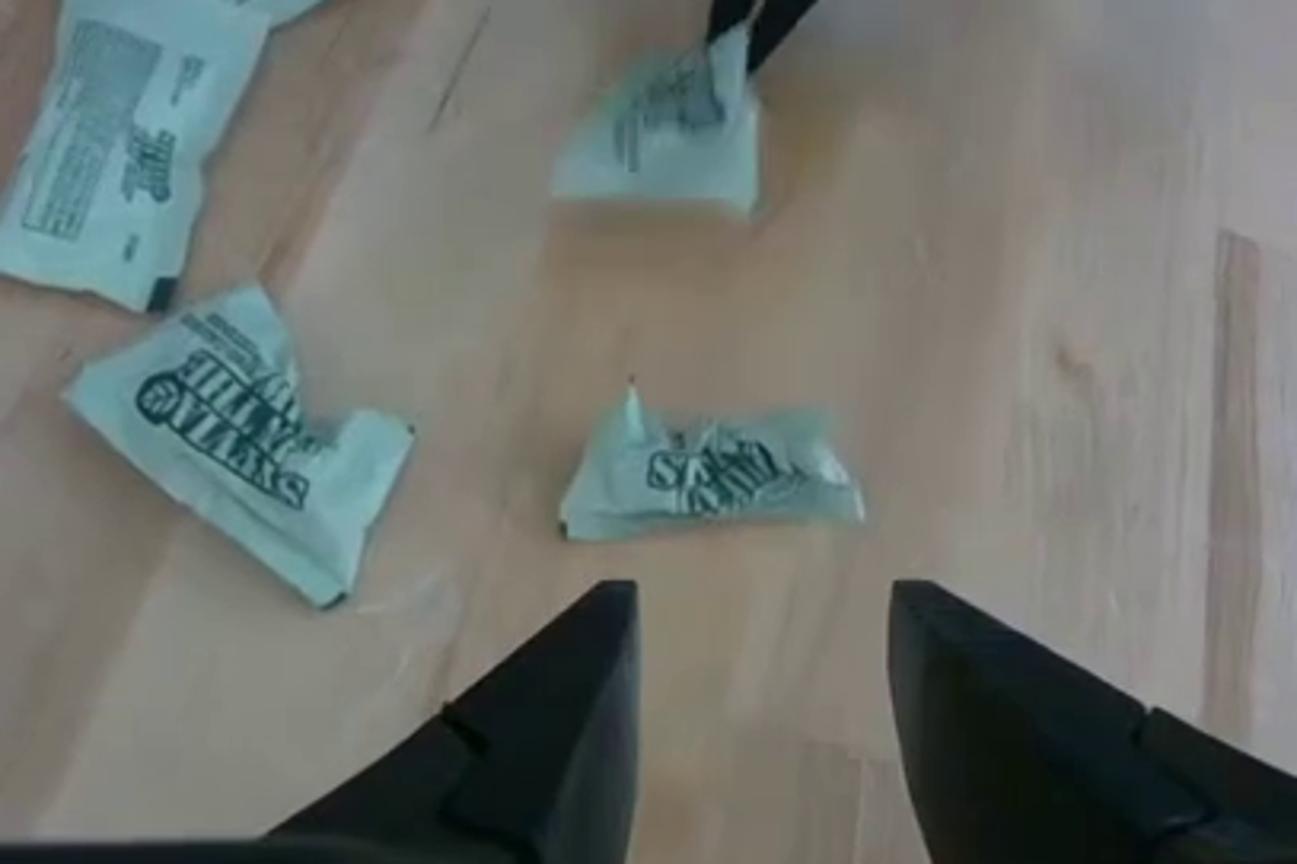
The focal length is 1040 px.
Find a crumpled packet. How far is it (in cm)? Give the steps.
Location: (712, 479)
Edges: (577, 469), (834, 448)
Size in the image = sqrt((834 - 577)**2 + (469 - 448)**2) = 258 px
Actual size ~ 4.6 cm
Depth = focal length * actual size / size in the image = 1040 * 4.6 / 258 = 18.5 cm
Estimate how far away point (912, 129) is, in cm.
22.1
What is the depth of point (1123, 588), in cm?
19.2
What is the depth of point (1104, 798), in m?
0.06
